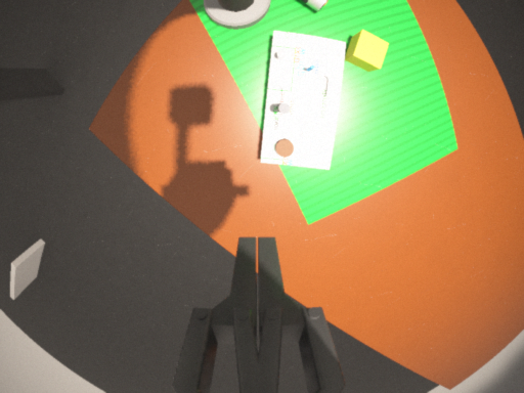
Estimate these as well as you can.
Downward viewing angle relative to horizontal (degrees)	69
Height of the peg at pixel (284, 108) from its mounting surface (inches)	2
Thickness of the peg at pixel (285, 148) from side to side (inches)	1
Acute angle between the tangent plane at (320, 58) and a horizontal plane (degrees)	0
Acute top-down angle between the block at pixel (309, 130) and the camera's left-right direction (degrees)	85
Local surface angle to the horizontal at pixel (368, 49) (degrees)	0
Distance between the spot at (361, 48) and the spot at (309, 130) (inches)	5
